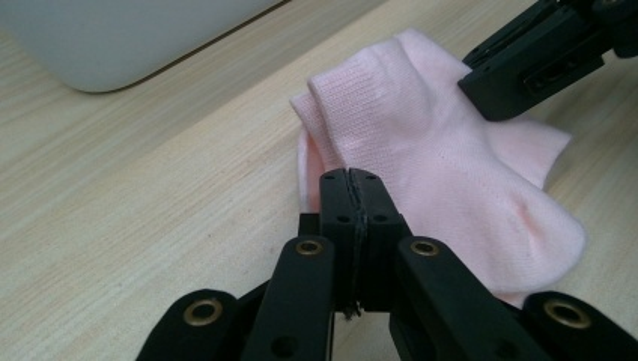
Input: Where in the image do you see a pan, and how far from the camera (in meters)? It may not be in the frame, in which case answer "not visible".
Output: not visible
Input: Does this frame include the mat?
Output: No
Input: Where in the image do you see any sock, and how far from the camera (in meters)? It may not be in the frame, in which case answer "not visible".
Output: (x=443, y=158), 0.106m
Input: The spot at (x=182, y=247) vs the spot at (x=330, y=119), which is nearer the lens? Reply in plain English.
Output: That would be the spot at (x=330, y=119).
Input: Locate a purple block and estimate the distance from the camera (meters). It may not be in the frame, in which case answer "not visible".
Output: not visible
